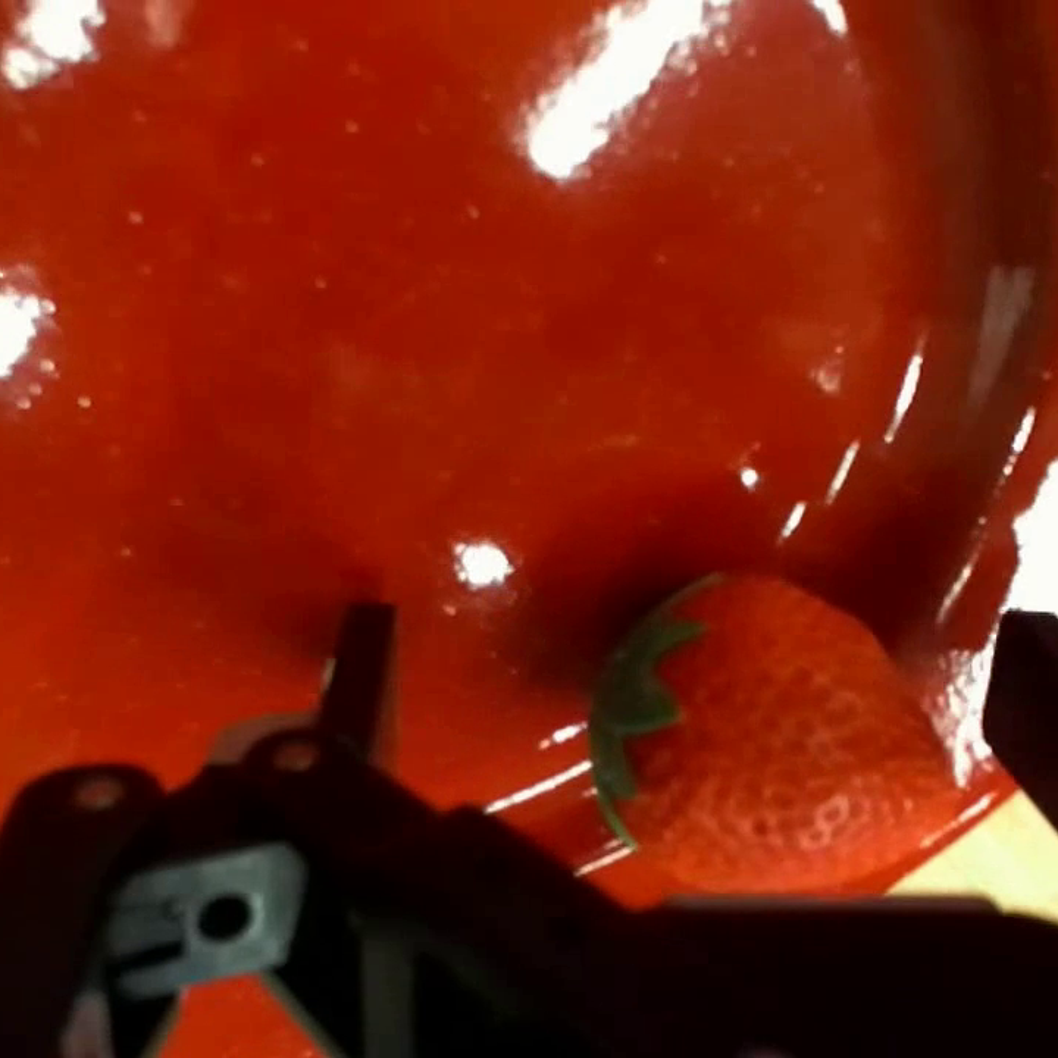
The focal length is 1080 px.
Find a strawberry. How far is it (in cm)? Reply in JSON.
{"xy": [773, 781], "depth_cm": 14.2}
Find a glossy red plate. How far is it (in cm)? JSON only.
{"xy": [134, 325], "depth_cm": 12.6}
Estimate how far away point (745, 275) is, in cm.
13.8
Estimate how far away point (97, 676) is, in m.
0.15
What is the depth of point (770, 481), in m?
0.16
